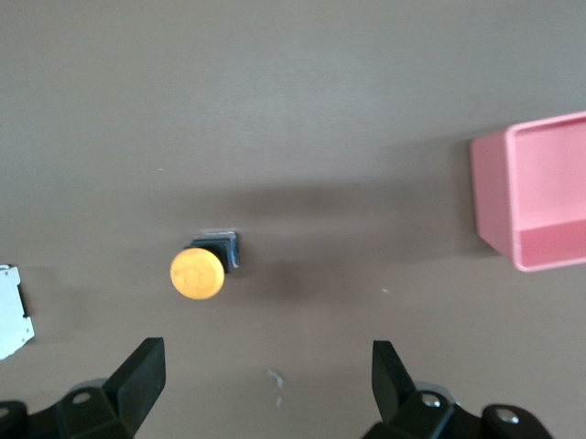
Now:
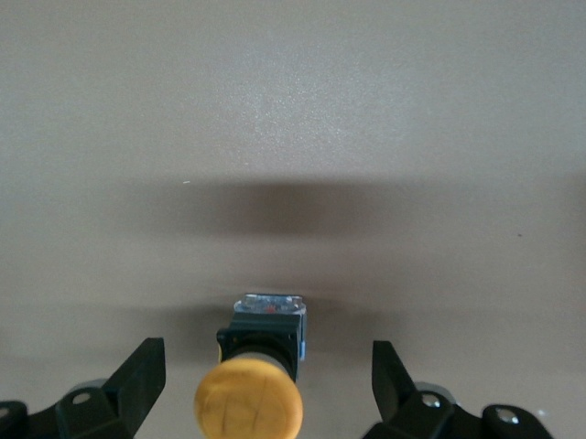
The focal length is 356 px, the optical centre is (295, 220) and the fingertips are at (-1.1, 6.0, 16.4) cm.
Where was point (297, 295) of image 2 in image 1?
[232, 231]
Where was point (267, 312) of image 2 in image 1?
[212, 238]
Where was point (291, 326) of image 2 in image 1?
[224, 242]
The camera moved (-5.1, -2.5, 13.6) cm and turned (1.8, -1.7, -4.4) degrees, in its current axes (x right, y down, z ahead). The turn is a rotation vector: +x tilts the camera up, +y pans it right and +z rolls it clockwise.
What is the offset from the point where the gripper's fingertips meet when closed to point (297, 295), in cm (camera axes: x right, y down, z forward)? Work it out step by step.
In image 1: (232, 231)
Lens distortion: small
Without the rotation = (232, 231) rotated by (-1.8, 1.7, 4.4) degrees = (242, 238)
Disparity in y = 238 - 295 = -57 px
Pixels from centre = 238 - 220 = 18 px
Depth = (focal length * move down - pixels from centre * move ahead) / disparity = (356 * (-2.5) - 18 * 13.6) / (-57) = (-890 - 244.8) / (-57) = -1134.8 / (-57) = 19.9 cm
Right of the camera = (x - centre x) * depth / focal length = (297 - 295) * 19.9 / 356 = 0.1 cm
Down from the camera = (y - centre y) * depth / focal length = (295 - 220) * 19.9 / 356 = 4.2 cm
Offset = (right, down, depth) - fingertips = (0.1, 4.2, 19.9) - (-1.1, 6.0, 16.4) = (1.2, -1.8, 3.5) cm
If I closed now, would that point be between the fingertips? no
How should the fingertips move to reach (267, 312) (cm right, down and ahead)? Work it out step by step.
In image 1: (212, 238)
Lens distortion: small
Without the rotation = (212, 238) rotated by (-1.8, 1.7, 4.4) degrees = (221, 243)
Disparity in y = 243 - 312 = -69 px
Pixels from centre = 243 - 220 = 23 px
Depth = (focal length * move down - pixels from centre * move ahead) / disparity = (356 * (-2.5) - 23 * 13.6) / (-69) = (-890 - 312.8) / (-69) = -1202.8 / (-69) = 17.4 cm
Right of the camera = (x - centre x) * depth / focal length = (267 - 295) * 17.4 / 356 = -1.4 cm
Down from the camera = (y - centre y) * depth / focal length = (312 - 220) * 17.4 / 356 = 4.5 cm
Offset = (right, down, depth) - fingertips = (-1.4, 4.5, 17.4) - (-1.1, 6.0, 16.4) = (-0.3, -1.5, 1.0) cm
If I closed now, would that point be between the fingertips? maybe
